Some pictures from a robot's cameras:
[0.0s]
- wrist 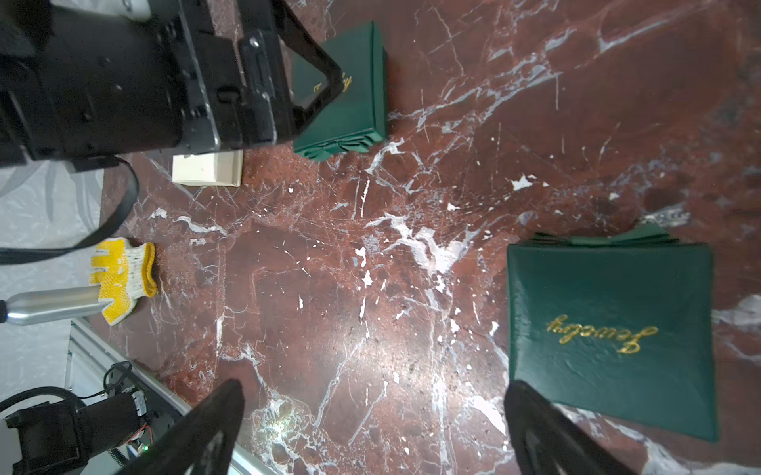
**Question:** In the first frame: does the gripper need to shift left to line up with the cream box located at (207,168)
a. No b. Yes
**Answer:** b. Yes

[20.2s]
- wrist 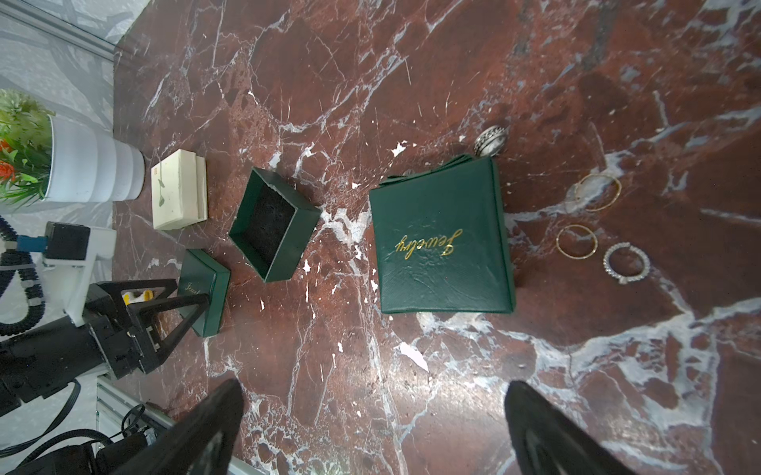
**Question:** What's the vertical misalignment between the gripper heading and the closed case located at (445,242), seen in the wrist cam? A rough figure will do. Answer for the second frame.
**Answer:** 0.01 m up

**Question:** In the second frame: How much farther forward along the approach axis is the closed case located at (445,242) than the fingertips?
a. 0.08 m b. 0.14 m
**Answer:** a. 0.08 m

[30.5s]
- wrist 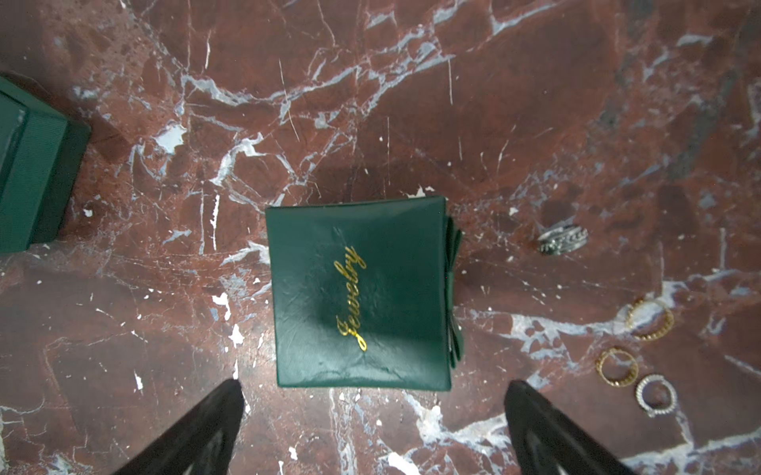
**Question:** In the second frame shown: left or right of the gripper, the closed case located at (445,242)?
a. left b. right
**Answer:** b. right

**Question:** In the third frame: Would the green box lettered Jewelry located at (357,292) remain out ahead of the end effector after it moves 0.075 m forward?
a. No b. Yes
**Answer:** a. No

